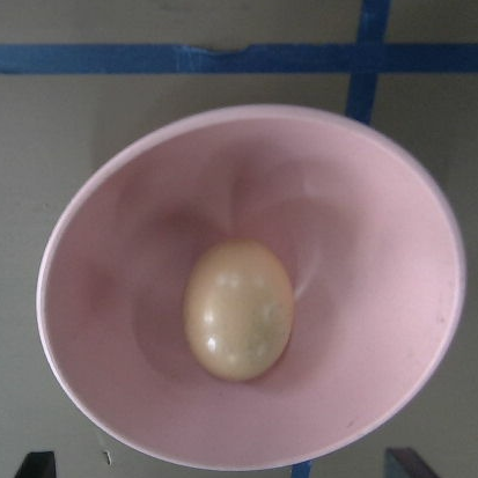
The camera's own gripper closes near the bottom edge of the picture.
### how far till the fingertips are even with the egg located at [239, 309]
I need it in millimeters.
36 millimeters

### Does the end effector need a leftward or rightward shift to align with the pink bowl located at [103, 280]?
left

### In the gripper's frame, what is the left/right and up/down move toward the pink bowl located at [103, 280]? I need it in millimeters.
39 millimeters to the left, then 49 millimeters up

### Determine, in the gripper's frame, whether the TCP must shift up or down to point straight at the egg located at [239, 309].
up

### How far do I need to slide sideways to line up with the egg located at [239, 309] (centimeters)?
1.1 centimeters to the right

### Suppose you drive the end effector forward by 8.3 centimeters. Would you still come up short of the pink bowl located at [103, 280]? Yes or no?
no

